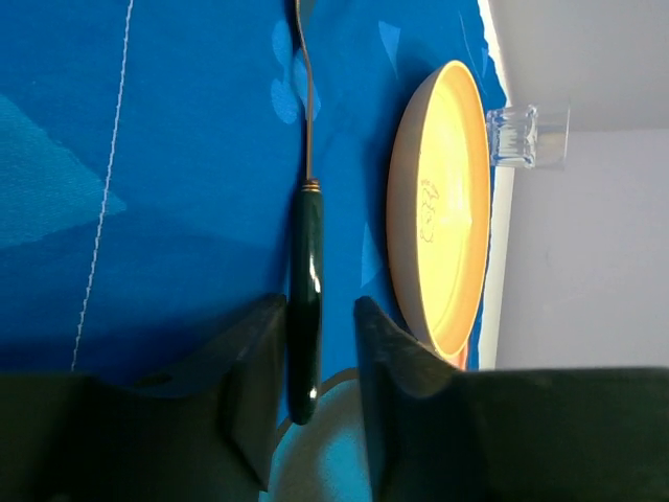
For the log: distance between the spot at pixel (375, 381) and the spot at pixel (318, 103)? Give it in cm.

11.7 cm

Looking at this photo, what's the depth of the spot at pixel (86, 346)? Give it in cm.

8.7 cm

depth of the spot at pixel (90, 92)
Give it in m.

0.084 m

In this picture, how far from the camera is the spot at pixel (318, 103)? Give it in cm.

15.9 cm

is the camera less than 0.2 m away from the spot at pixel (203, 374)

Yes

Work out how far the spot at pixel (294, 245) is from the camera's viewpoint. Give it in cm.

14.7 cm

